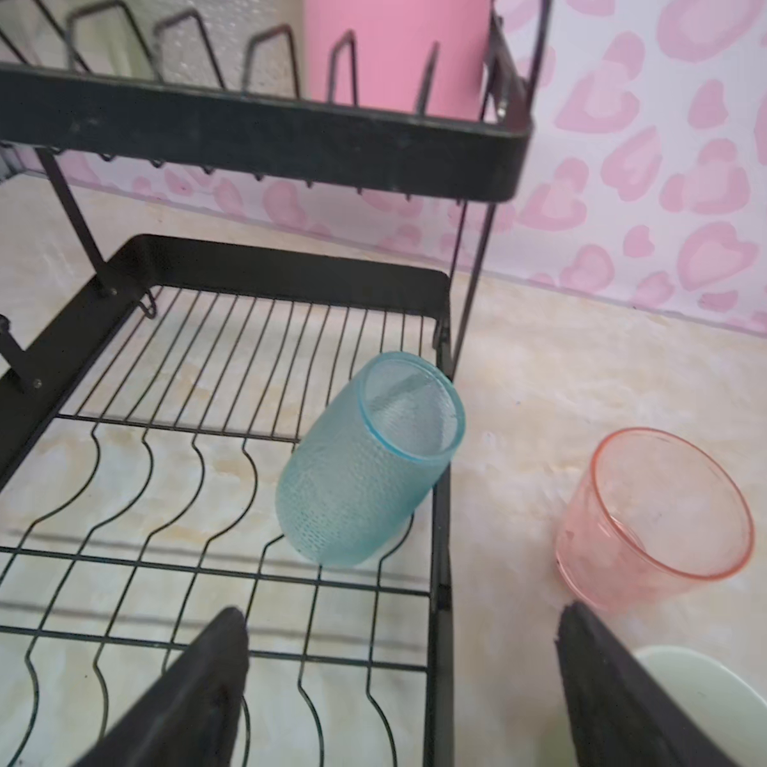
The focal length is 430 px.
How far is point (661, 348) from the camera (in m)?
0.444
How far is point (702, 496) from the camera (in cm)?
25.2
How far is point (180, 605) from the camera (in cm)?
25.4
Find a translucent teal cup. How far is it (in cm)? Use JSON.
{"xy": [375, 451], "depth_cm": 18.7}
